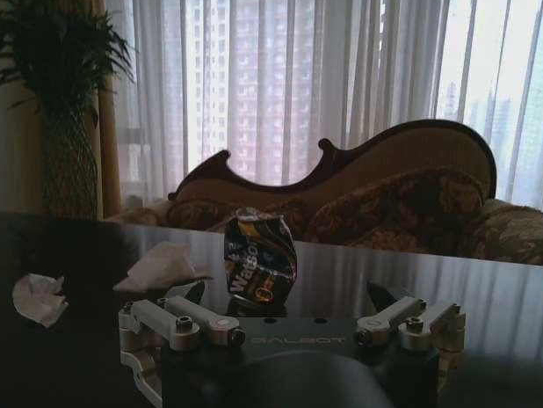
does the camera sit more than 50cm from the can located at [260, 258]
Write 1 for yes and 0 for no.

0

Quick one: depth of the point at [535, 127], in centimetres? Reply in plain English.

202cm from the camera.

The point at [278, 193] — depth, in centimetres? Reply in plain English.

Close to 179cm.

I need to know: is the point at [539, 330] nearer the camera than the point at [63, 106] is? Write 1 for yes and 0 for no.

1

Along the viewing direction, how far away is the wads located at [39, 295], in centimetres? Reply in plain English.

Roughly 35cm.

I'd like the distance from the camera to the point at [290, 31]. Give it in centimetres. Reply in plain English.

About 224cm from the camera.

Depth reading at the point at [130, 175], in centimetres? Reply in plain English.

Roughly 274cm.

